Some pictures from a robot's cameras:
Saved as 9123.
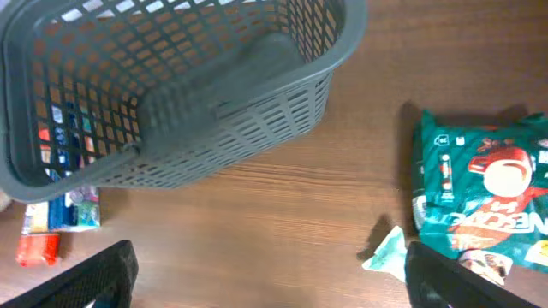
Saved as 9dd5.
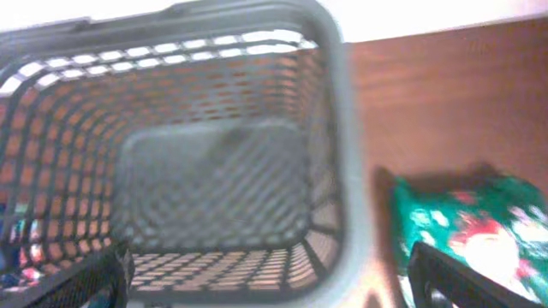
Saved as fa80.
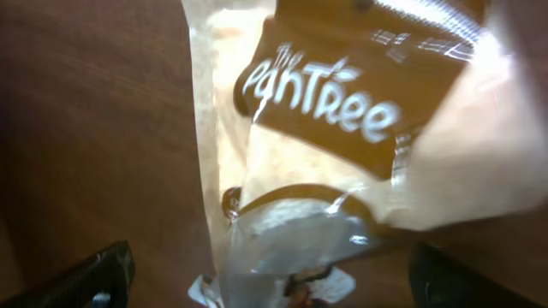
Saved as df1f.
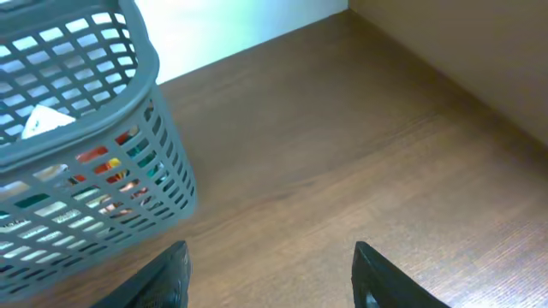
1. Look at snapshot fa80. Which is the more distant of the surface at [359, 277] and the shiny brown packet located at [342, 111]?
The surface at [359, 277], I'd say.
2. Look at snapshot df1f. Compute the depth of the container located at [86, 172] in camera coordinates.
I'd say 26.6 cm.
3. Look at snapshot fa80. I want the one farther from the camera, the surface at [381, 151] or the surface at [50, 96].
Farther: the surface at [50, 96]
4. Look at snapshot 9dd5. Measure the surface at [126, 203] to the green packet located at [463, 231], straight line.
Around 54.8 cm.
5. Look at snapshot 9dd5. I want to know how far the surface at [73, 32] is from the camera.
The depth is 30.9 cm.
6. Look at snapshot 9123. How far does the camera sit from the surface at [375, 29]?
56.4 cm, roughly.
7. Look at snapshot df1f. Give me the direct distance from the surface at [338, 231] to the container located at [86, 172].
Just about 33.8 cm.
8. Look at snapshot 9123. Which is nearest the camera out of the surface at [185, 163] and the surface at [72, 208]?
Closer: the surface at [185, 163]
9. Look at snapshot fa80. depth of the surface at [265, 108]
It's about 8.9 cm away.
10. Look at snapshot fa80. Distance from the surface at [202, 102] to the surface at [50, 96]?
Roughly 14.2 cm in a straight line.
